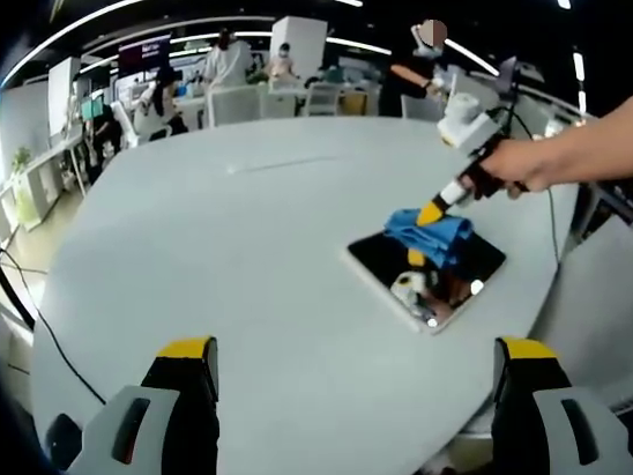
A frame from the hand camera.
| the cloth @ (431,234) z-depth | 32.1cm |
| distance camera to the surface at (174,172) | 54.6cm |
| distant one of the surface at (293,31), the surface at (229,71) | the surface at (293,31) |
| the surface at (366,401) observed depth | 17.1cm |
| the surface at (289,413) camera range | 16.3cm |
